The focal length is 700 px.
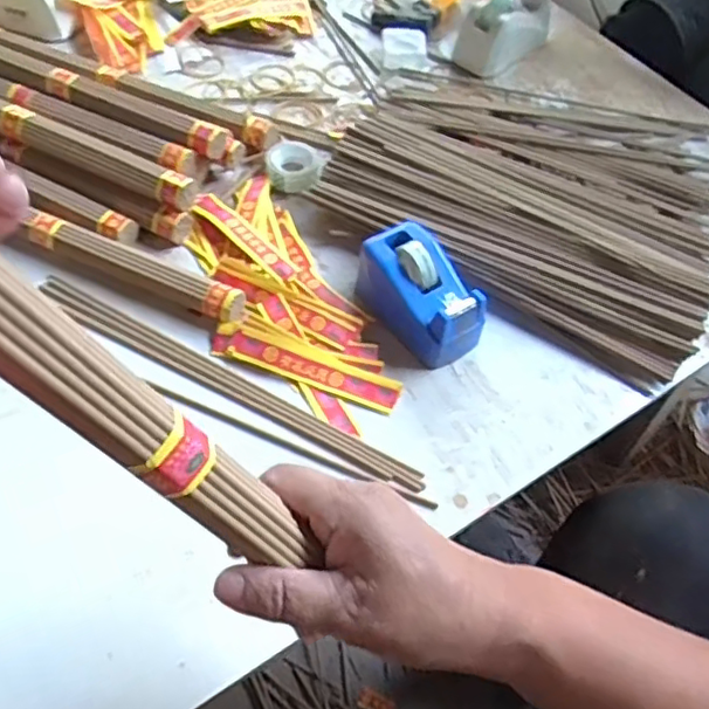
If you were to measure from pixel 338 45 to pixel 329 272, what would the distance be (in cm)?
32.0

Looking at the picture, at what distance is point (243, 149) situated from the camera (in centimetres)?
59.8

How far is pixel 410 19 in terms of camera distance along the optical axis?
74.6cm

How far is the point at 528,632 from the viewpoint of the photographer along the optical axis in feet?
0.876

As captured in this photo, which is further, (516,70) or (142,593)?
(516,70)

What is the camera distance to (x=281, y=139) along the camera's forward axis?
632 millimetres

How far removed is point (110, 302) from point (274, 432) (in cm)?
16.6

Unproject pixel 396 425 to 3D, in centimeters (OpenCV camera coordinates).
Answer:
(2.8, 4.8, 47.8)

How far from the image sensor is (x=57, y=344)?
20.6cm

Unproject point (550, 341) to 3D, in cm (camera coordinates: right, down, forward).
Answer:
(14.7, -1.0, 52.6)

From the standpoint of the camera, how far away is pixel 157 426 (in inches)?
9.02

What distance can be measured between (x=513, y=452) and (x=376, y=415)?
3.78 inches

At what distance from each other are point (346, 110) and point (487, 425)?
1.181 feet

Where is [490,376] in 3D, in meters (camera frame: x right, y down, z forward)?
(0.099, 0.016, 0.507)

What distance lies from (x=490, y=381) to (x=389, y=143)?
22.9 centimetres

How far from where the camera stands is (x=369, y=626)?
0.855ft

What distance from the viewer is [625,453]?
0.952 meters

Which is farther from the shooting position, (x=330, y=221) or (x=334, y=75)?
(x=334, y=75)

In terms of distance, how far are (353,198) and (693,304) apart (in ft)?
0.896

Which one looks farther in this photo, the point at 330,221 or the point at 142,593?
the point at 330,221

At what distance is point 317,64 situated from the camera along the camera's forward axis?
717 millimetres

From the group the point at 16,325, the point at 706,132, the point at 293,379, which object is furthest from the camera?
the point at 706,132

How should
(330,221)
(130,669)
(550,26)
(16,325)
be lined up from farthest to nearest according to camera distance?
1. (550,26)
2. (330,221)
3. (130,669)
4. (16,325)
